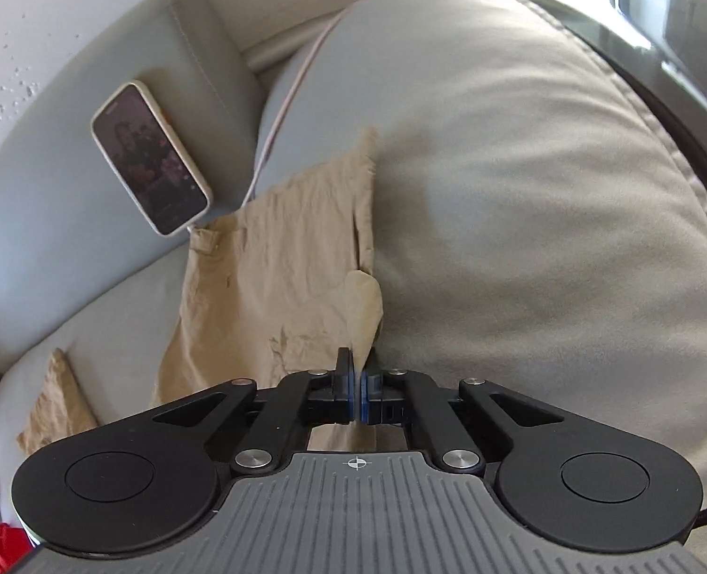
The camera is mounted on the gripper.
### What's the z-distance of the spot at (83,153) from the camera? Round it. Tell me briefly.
0.27 meters, roughly.

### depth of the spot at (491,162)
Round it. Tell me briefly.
Roughly 0.15 meters.

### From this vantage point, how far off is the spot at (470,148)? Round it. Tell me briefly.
The camera is 0.15 meters from the spot at (470,148).

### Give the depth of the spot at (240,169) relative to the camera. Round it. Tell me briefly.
Roughly 0.30 meters.

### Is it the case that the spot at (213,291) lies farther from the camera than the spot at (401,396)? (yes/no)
Yes.

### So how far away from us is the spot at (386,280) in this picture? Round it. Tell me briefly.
About 0.16 meters.

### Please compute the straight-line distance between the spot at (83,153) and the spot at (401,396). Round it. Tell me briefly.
That's roughly 0.39 meters.

